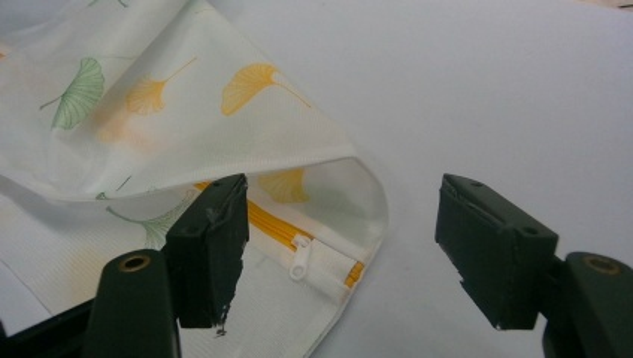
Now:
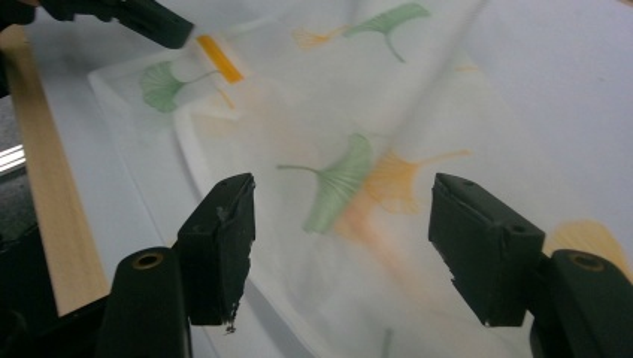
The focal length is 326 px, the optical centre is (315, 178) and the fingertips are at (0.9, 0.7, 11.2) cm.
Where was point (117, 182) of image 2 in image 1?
out of view
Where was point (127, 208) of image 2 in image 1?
out of view
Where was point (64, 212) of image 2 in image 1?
out of view
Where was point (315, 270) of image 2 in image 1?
[70, 159]
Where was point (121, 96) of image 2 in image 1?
out of view
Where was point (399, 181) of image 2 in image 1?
[153, 95]
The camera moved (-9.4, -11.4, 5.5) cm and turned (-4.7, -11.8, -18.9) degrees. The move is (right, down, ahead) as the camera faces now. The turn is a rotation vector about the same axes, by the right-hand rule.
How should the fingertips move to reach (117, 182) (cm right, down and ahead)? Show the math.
Same point in image 1: out of view, so can't triangulate
Estimated depth ≈ 20.3 cm
Right of the camera ≈ -12.5 cm
Down from the camera ≈ 0.3 cm
Offset = (right, down, depth) - fingertips = (-12.5, 0.3, 20.3) - (0.9, 0.7, 11.2) = (-13.4, -0.4, 9.1) cm
If I closed now, would that point be between the fingertips? no
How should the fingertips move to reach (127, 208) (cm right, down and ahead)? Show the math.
Same point in image 1: out of view, so can't triangulate
Estimated depth ≈ 19.3 cm
Right of the camera ≈ -11.3 cm
Down from the camera ≈ 1.8 cm
Offset = (right, down, depth) - fingertips = (-11.3, 1.8, 19.3) - (0.9, 0.7, 11.2) = (-12.2, 1.1, 8.1) cm
If I closed now, would that point be between the fingertips? no
